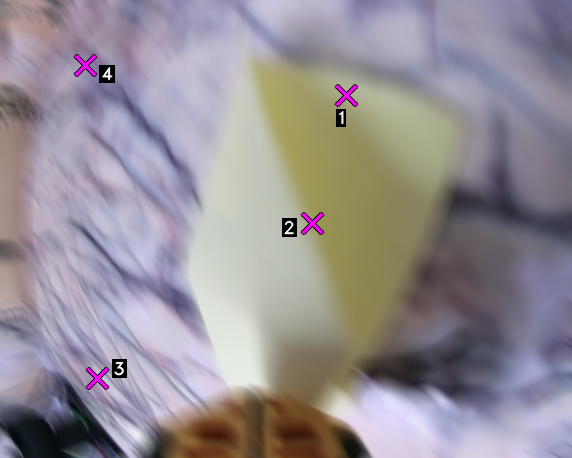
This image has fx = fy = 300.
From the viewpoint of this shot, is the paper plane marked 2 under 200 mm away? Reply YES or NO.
YES
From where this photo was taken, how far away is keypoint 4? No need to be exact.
227 mm
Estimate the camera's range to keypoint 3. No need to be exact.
254 mm
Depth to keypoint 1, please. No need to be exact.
96 mm
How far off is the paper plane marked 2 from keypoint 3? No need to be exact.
288 mm
